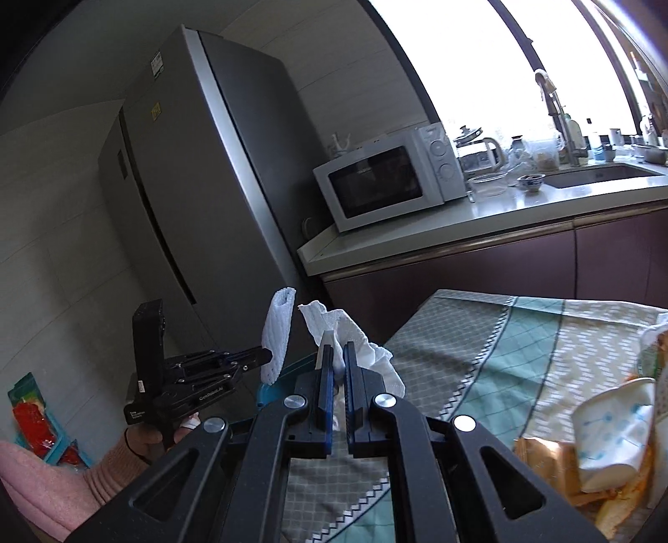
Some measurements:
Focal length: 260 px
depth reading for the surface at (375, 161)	71.8cm
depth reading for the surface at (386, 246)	63.3cm
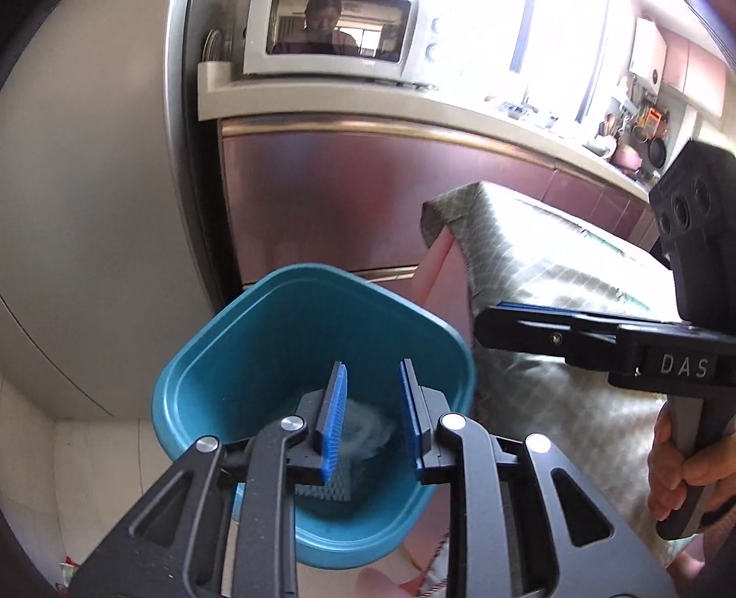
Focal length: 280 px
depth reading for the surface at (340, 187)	45.2cm
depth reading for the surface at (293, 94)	30.9cm
